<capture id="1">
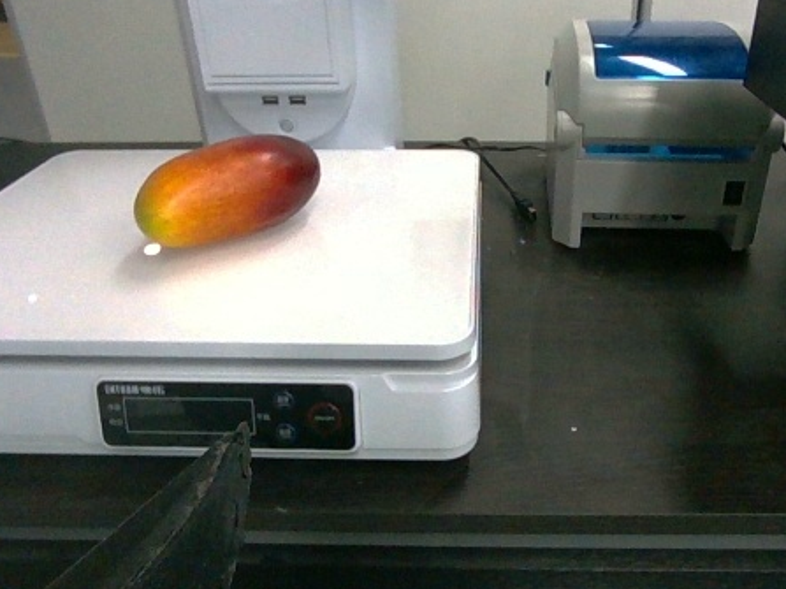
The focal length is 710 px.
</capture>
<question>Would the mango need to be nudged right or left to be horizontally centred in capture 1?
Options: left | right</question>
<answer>right</answer>
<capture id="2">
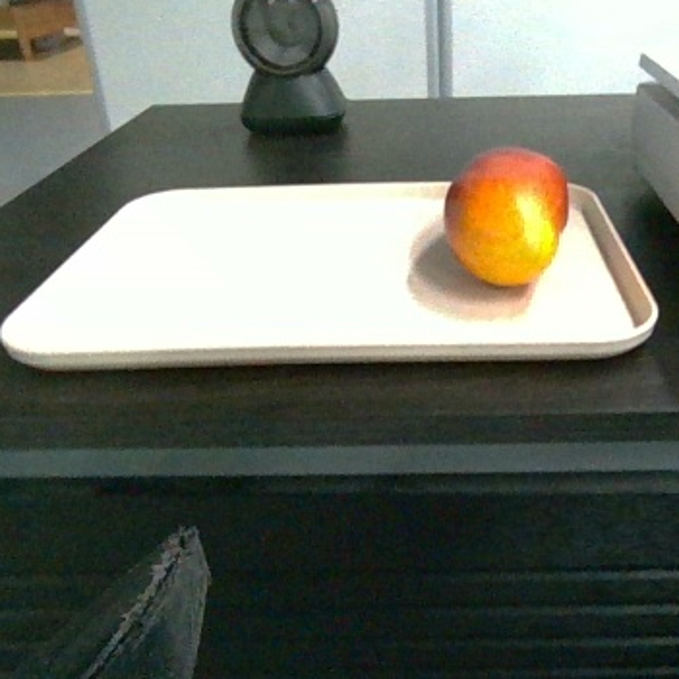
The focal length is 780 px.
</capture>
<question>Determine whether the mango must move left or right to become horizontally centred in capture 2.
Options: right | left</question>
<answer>left</answer>
